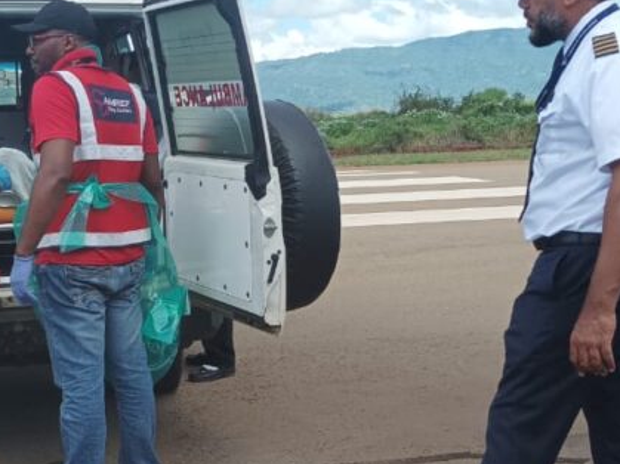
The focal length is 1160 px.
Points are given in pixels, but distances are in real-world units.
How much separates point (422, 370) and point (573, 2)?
355cm

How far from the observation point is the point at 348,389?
650 centimetres

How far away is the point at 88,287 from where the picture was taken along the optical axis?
4.56 metres

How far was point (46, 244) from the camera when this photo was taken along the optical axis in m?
4.53

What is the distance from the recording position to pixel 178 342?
5237 mm

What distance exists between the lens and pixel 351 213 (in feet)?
45.0

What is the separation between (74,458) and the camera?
176 inches

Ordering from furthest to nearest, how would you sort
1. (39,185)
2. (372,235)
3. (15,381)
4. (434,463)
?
(372,235) → (15,381) → (434,463) → (39,185)

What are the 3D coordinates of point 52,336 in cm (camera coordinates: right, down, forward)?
(-103, 42, 461)

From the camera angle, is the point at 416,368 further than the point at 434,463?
Yes

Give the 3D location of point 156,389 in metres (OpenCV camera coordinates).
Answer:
(-0.85, 0.87, 6.38)

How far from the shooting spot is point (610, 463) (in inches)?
145

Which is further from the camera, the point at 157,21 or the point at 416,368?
the point at 416,368

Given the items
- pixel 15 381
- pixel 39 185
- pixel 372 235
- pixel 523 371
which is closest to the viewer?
pixel 523 371

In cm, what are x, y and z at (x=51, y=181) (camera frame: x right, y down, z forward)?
(-100, -20, 442)

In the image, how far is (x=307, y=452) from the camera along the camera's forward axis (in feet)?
17.7

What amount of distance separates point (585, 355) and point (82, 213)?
2.07m

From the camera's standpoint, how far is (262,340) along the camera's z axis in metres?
7.74

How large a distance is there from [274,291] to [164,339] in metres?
0.50

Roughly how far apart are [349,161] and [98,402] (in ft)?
58.0

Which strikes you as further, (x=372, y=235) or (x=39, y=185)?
(x=372, y=235)

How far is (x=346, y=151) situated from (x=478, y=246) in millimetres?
13862

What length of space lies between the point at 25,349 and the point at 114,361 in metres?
0.83
